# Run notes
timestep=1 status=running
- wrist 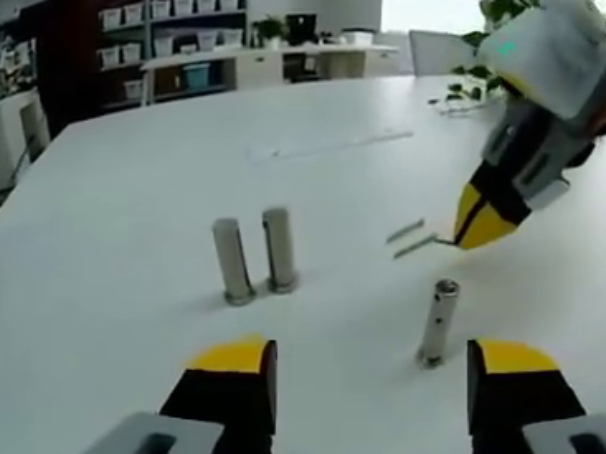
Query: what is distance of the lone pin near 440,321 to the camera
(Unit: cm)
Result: 18.0 centimeters.
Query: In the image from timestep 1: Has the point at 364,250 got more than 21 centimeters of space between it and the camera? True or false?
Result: True.
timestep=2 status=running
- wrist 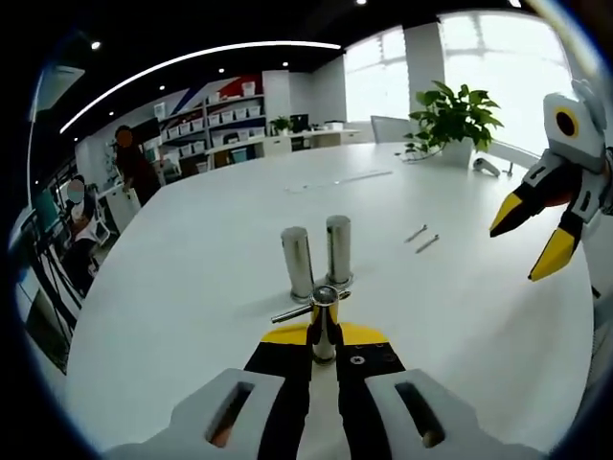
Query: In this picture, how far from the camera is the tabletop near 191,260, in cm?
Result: 23.1 centimeters.
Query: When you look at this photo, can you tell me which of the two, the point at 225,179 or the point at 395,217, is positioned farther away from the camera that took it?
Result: The point at 225,179.
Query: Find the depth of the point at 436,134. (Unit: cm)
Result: 62.1 centimeters.
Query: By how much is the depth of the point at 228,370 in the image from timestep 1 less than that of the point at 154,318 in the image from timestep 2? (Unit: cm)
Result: 5.4 centimeters.
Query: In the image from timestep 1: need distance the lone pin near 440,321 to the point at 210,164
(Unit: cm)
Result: 41.7 centimeters.
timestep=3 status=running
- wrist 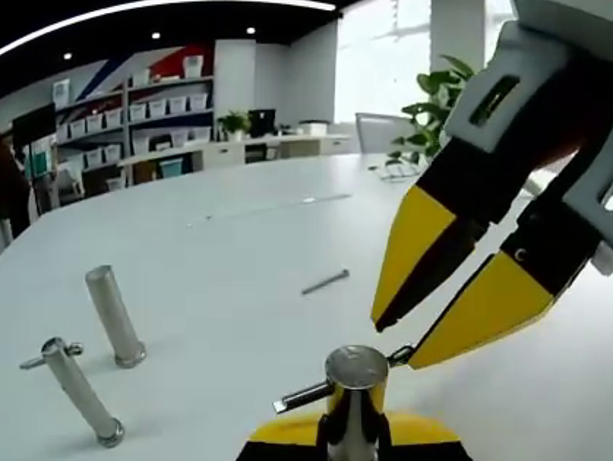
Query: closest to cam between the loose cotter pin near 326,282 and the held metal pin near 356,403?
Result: The held metal pin.
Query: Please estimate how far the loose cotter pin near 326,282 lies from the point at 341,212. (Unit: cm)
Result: 21.6 centimeters.
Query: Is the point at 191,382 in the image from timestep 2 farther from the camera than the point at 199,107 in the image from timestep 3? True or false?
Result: False.
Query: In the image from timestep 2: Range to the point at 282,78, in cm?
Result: 420.7 centimeters.
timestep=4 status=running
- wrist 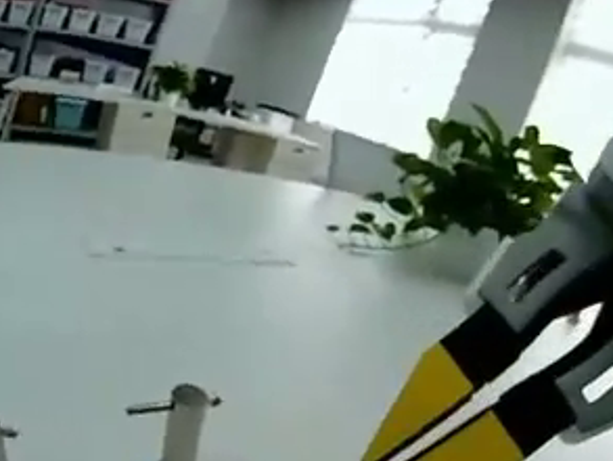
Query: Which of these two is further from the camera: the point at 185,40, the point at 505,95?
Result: The point at 185,40.
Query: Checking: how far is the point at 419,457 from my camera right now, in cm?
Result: 12.5 centimeters.
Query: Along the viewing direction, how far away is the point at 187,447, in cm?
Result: 20.8 centimeters.
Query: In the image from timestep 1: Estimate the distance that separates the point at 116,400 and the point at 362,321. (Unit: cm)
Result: 18.1 centimeters.
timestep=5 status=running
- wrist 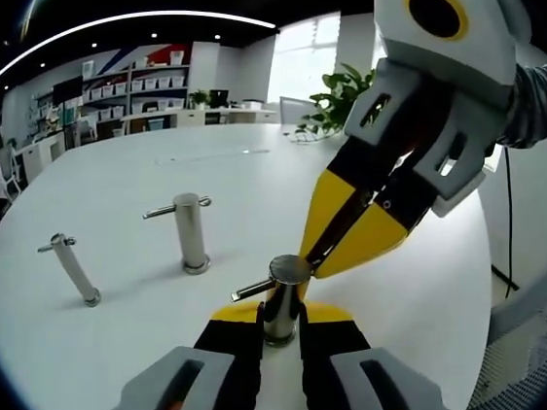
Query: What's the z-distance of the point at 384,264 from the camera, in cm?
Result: 18.9 centimeters.
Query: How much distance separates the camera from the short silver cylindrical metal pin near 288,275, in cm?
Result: 9.0 centimeters.
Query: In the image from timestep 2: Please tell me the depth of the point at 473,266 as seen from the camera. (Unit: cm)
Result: 18.5 centimeters.
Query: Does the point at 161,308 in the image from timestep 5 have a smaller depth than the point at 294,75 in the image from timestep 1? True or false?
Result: True.
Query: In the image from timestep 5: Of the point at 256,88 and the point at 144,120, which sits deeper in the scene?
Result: The point at 256,88.
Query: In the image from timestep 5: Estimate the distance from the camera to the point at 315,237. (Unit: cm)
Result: 9.7 centimeters.
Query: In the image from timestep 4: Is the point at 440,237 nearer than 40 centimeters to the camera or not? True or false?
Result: False.
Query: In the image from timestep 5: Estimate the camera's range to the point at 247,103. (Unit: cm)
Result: 352.3 centimeters.
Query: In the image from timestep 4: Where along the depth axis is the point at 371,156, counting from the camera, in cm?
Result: 159.5 centimeters.
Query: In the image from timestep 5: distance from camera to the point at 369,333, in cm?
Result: 11.9 centimeters.
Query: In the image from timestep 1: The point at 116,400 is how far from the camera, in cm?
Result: 18.5 centimeters.
